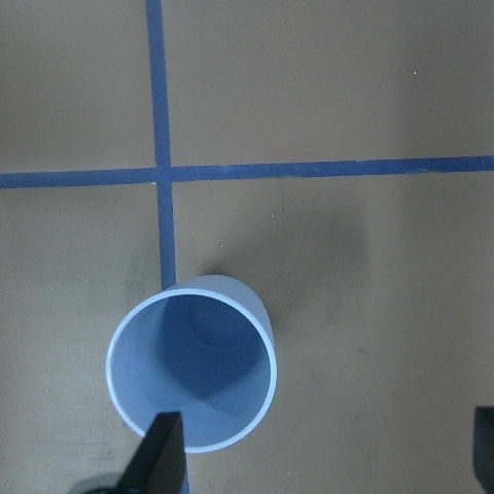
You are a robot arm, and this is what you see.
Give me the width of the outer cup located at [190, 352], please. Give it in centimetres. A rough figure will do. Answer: About 8 cm
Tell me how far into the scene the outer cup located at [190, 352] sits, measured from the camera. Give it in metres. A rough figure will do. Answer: About 0.31 m
